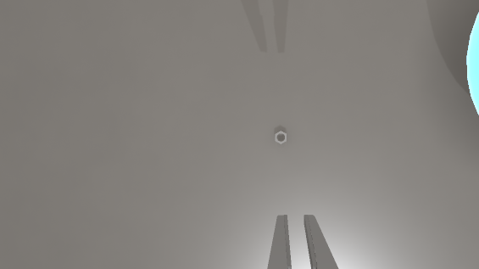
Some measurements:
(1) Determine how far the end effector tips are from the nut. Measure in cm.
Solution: 10.8 cm
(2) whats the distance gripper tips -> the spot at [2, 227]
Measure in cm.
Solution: 29.7 cm
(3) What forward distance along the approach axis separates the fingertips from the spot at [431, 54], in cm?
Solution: 12.6 cm
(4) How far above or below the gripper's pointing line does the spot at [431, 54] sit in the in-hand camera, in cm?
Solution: Up: 6.3 cm
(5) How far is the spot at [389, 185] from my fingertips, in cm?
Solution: 13.5 cm
